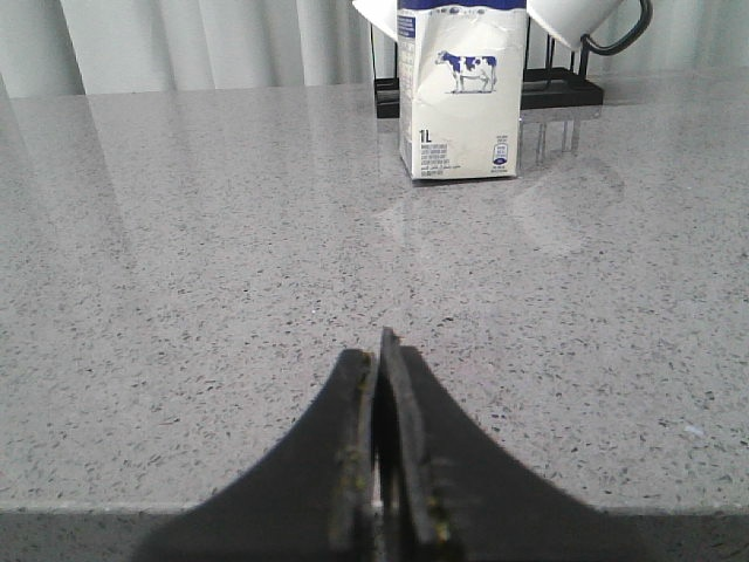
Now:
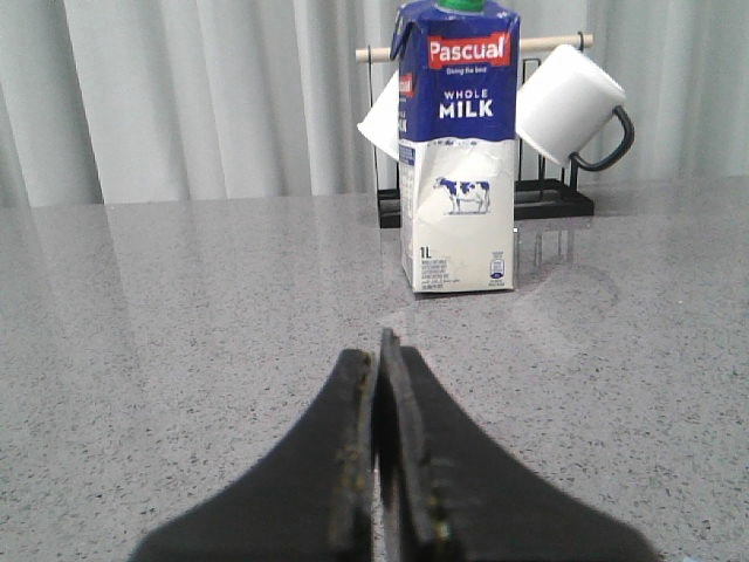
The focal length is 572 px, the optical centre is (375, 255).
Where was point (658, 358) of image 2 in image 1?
[665, 241]
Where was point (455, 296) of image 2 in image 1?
[456, 183]
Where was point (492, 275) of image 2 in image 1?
[494, 161]
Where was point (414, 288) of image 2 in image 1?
[413, 175]
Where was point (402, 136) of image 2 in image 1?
[401, 6]
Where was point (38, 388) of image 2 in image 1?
[22, 270]
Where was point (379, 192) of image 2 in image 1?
[376, 82]
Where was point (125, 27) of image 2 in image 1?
out of view
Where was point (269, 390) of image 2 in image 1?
[263, 272]
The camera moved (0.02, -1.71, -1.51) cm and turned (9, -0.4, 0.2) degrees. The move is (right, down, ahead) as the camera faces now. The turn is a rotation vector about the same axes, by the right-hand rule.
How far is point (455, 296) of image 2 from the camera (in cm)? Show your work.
Same point in image 1: (456, 183)
Lens distortion: small
Without the rotation = (456, 183) rotated by (-9, 0.4, -0.2) degrees = (459, 273)
Disparity in y = 273 − 296 = -23 px
Pixels from centre = 273 − 255 = 18 px
Depth = (focal length × move down − pixels from centre × move ahead) / disparity = (572 × (-1.71) − 18 × (-1.51)) / (-23) = (-978.12 − (-27.18)) / (-23) = -950.94 / (-23) = 41.3 cm
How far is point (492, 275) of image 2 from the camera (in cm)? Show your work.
Same point in image 1: (494, 161)
Lens distortion: small
Without the rotation = (494, 161) rotated by (-9, 0.4, -0.2) degrees = (496, 251)
Disparity in y = 251 − 275 = -24 px
Pixels from centre = 251 − 255 = -4 px
Depth = (focal length × move down − pixels from centre × move ahead) / disparity = (572 × (-1.71) − (-4) × (-1.51)) / (-24) = (-978.12 − 6.04) / (-24) = -984.16 / (-24) = 41.0 cm
